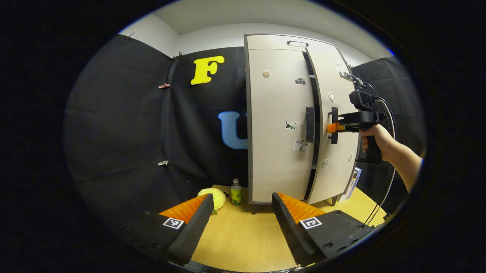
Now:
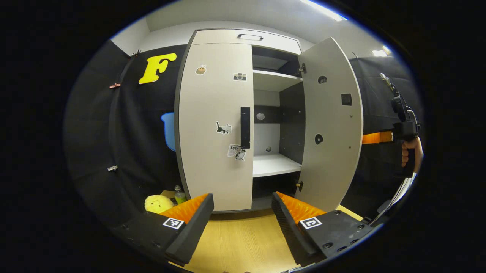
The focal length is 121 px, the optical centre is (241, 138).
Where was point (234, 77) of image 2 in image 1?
[296, 81]
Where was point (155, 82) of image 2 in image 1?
[209, 83]
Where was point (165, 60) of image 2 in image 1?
[214, 63]
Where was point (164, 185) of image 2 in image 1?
[215, 180]
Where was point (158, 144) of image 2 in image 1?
[214, 140]
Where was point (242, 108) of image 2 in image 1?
[307, 108]
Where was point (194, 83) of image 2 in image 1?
[262, 86]
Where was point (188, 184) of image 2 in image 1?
[252, 177]
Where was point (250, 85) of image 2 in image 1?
[310, 89]
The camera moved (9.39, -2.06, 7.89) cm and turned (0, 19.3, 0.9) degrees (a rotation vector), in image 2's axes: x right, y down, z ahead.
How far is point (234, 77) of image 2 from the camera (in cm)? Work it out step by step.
Same point in image 1: (296, 81)
Lens distortion: too large to triangulate
Estimated depth ~ 38.3 cm
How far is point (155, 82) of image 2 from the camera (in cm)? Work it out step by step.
Same point in image 1: (209, 83)
Lens distortion: too large to triangulate
Estimated depth ~ 64.1 cm
